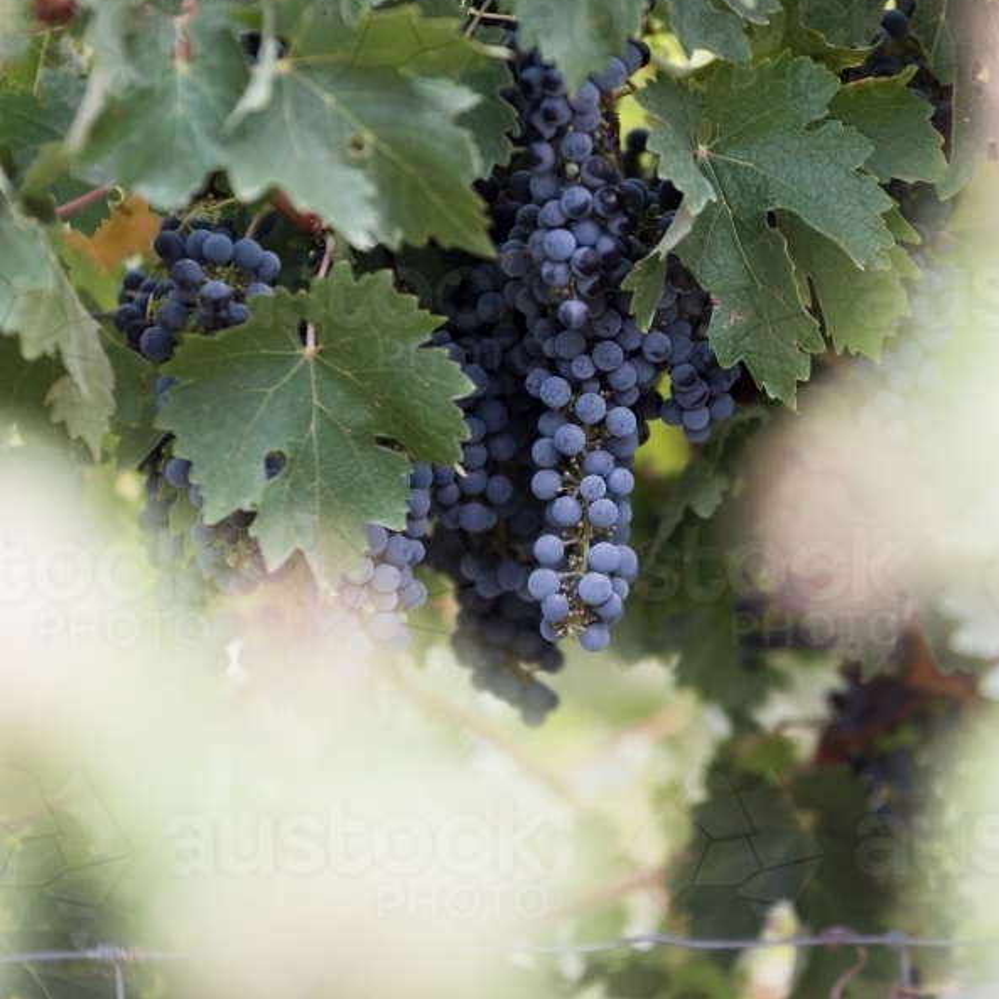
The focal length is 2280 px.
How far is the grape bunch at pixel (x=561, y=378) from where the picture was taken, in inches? Roughly 35.0in.
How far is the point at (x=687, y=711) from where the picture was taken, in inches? Roughly 49.1in.
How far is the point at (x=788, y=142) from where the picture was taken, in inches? Roughly 34.5in.
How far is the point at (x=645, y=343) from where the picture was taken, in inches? Roughly 35.6in.
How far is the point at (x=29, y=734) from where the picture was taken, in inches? Roughly 41.8in.
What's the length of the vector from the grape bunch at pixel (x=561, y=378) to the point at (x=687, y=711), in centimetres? Best guess: 40.3cm.
